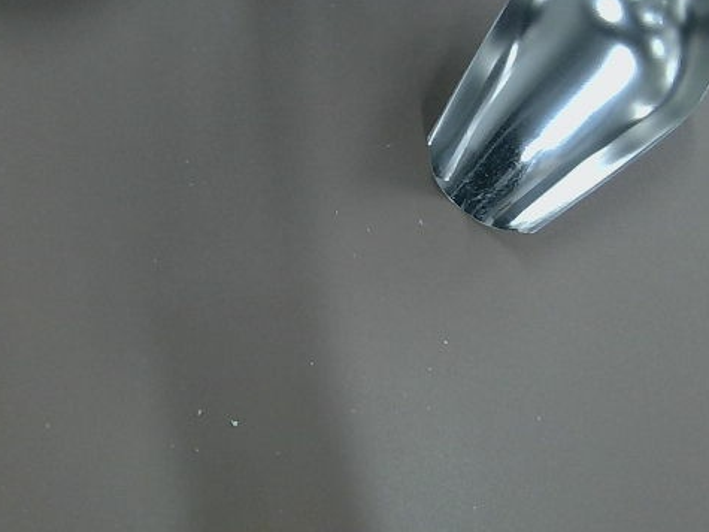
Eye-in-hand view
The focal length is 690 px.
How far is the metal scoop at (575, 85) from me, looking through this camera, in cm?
32.6cm or so.
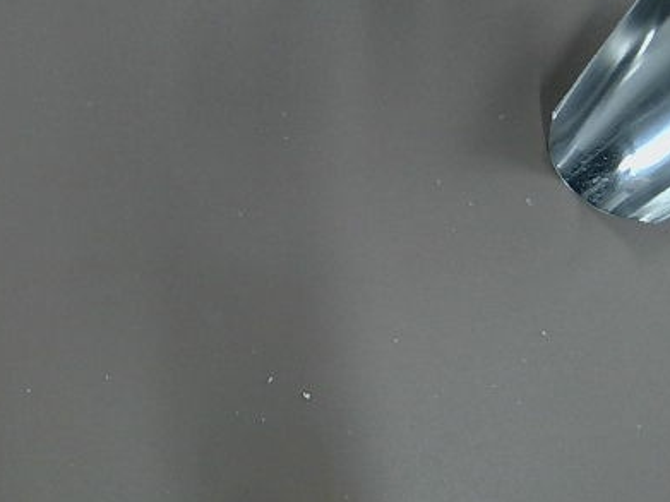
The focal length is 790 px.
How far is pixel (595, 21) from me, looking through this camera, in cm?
38.3cm or so.
